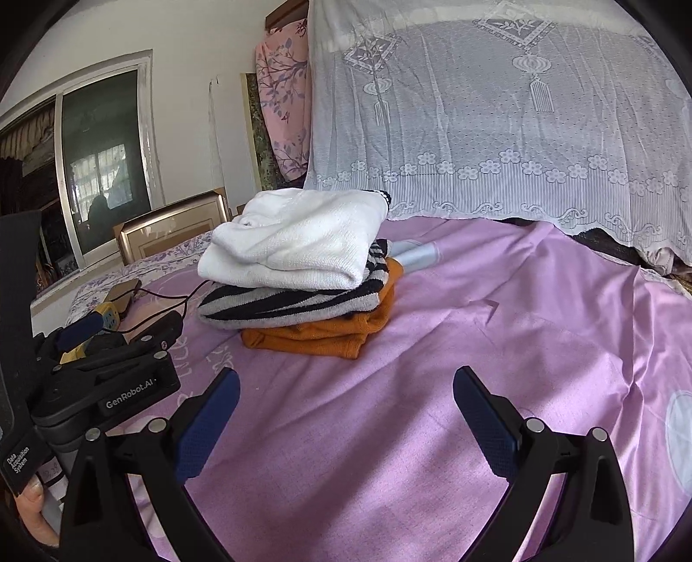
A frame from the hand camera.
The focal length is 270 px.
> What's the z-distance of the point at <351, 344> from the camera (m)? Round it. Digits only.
0.26
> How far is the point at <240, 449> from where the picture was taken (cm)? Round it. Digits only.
17
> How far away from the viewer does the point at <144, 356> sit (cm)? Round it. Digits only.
10
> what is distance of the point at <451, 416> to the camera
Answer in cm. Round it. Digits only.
17
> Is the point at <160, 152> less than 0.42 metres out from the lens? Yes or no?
No
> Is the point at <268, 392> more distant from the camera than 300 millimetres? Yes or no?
No
